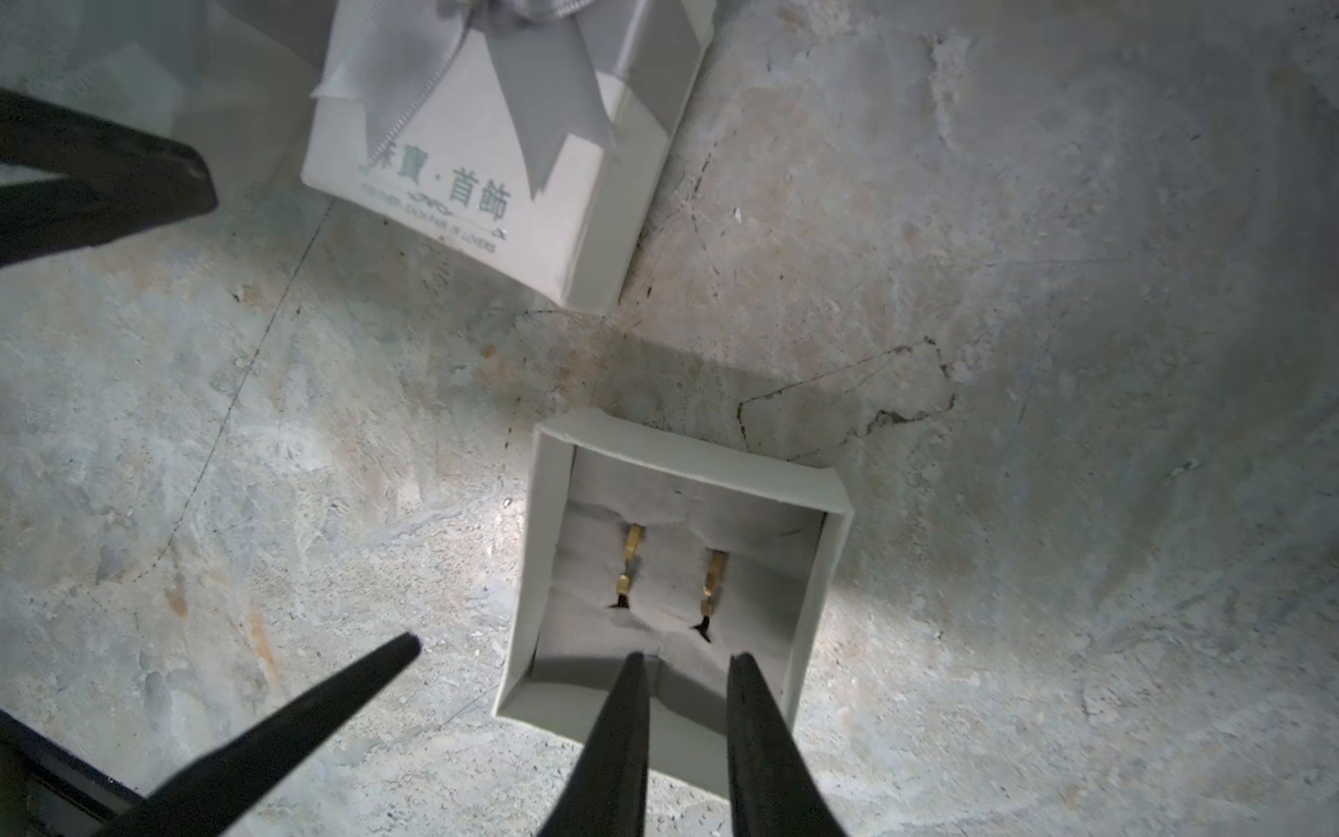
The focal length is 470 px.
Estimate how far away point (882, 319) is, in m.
0.123
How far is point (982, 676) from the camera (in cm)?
12.8
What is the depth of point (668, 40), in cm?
9.8
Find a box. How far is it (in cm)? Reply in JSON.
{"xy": [448, 181], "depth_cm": 10.2}
